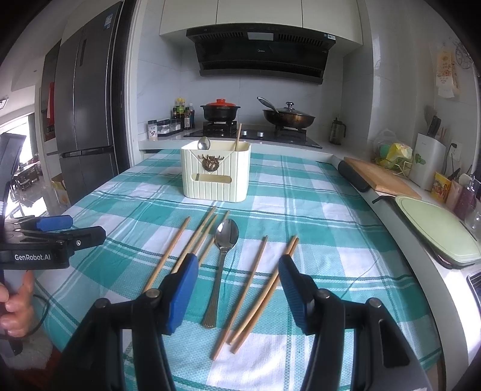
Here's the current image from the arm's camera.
the cream utensil holder how wide
In mm, please. Return JSON.
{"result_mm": 161}
Which is closer to where the photo was taken from, the spoon located at (228, 231) or the cream utensil holder? Return JSON.
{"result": "spoon"}
Of the cutting board located at (379, 178) and the fridge, which lies nearer to the camera? Return JSON.
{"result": "cutting board"}
